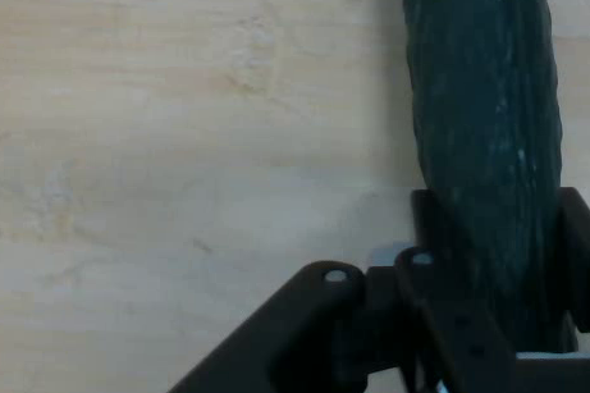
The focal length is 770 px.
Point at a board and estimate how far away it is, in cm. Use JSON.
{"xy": [155, 94], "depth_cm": 23.3}
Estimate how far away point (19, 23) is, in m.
0.240
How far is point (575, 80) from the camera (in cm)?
23.1
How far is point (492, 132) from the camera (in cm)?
17.5
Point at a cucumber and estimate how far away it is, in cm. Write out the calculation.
Pixel: (481, 55)
Edges: (413, 101), (556, 84)
Apparent span = √((556 - 413)² + (101 - 84)²) = 144 px
Physical span ≈ 3.4 cm
Depth = focal length · physical span / apparent span = 770 · 3.4 / 144 = 18.2 cm
